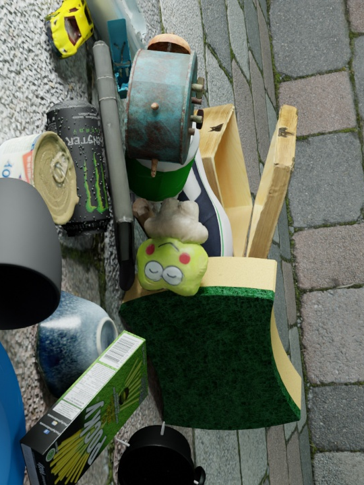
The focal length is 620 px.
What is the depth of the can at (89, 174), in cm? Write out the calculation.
Edge pixels: (69, 100), (91, 231)
Real size across the line of sight ≈ 13.8 cm
Size in pixels = sqrt((91 - 69)^2 + (231 - 100)^2) = 133 px
Depth = focal length * real size / size in pixels = 620 * 13.8 / 133 = 64.3 cm
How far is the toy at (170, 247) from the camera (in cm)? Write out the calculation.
Edge pixels: (174, 197), (174, 293)
Real size across the line of sight ≈ 11.3 cm
Size in pixels = 293 - 197 = 96 px
Depth = focal length * real size / size in pixels = 620 * 11.3 / 96 = 73.0 cm
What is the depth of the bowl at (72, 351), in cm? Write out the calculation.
Edge pixels: (107, 312), (43, 380)
Real size across the line of sight ≈ 9.2 cm
Size in pixels = sqrt((107 - 43)^2 + (380 - 312)^2) = 93 px
Depth = focal length * real size / size in pixels = 620 * 9.2 / 93 = 61.3 cm
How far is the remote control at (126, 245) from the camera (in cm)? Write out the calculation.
Edge pixels: (127, 205), (131, 287)
Real size across the line of sight ≈ 10.4 cm
Size in pixels = sqrt((131 - 127)^2 + (287 - 205)^2) = 82 px
Depth = focal length * real size / size in pixels = 620 * 10.4 / 82 = 78.6 cm
